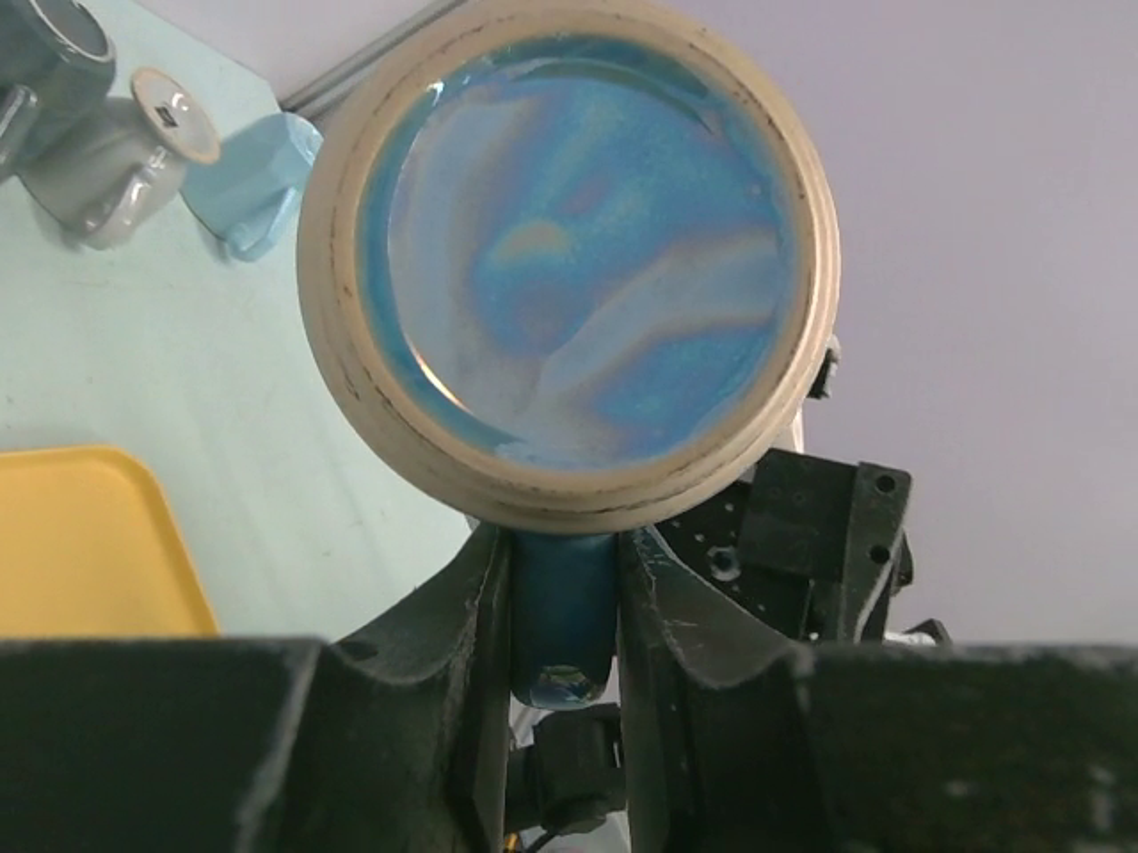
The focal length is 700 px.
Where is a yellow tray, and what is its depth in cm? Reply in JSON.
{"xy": [96, 564], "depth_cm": 37.5}
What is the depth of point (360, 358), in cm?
9.3
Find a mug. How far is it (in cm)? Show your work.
Pixel: (120, 164)
Edges: (57, 219), (192, 99)
Size in pixels = √((192 − 57)² + (219 − 99)²) = 181 px
Real size ≈ 11.8 cm
Depth = focal length × real size ÷ size in pixels = 700 × 11.8 ÷ 181 = 45.6 cm
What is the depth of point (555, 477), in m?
0.10
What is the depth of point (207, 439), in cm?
49.3
